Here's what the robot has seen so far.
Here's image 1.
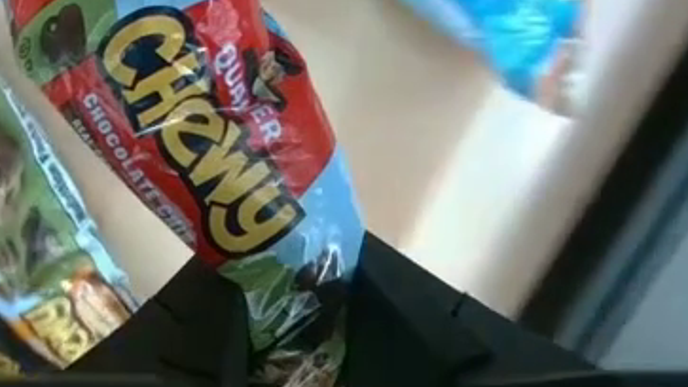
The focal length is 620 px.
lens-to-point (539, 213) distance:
21.1 cm
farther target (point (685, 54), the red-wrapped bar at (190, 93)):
point (685, 54)
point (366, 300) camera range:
8.6 cm
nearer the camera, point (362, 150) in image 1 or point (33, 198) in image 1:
point (33, 198) in image 1
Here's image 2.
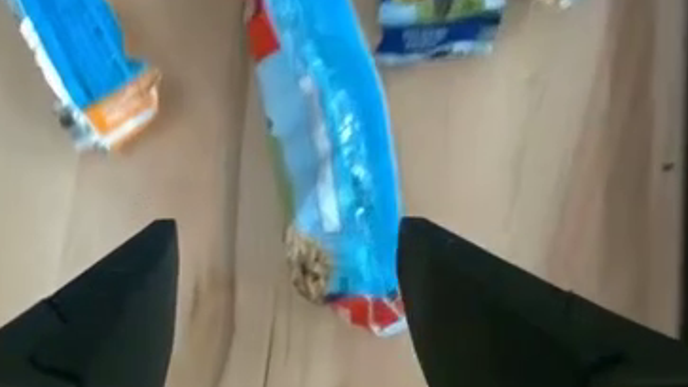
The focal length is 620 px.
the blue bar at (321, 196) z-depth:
17.1 cm
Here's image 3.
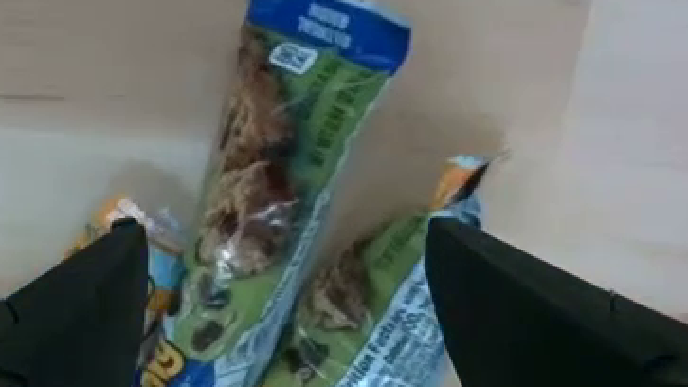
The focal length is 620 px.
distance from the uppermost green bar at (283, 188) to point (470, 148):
5.6 cm
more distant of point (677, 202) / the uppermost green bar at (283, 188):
point (677, 202)
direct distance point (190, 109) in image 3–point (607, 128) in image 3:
10.7 cm
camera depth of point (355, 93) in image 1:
17.3 cm
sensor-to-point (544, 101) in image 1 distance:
16.9 cm
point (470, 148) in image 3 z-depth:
16.6 cm
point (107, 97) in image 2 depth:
17.2 cm
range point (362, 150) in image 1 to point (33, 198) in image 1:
9.1 cm
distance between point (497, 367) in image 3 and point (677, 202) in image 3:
11.5 cm
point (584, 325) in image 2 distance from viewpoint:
7.5 cm
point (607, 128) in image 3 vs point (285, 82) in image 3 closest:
point (285, 82) in image 3
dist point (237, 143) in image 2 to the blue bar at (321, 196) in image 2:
3.9 cm
